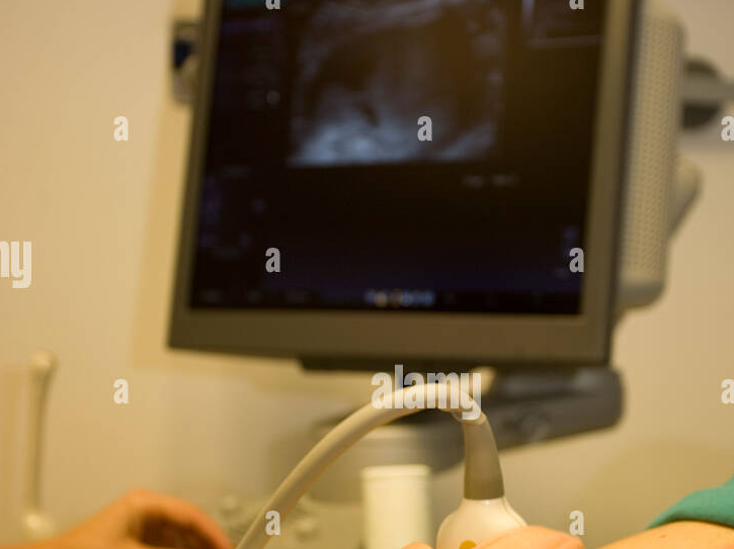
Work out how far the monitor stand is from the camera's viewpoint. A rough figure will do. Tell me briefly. I'd estimate 94 cm.
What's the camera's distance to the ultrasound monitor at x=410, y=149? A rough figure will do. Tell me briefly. Roughly 95 cm from the viewpoint.
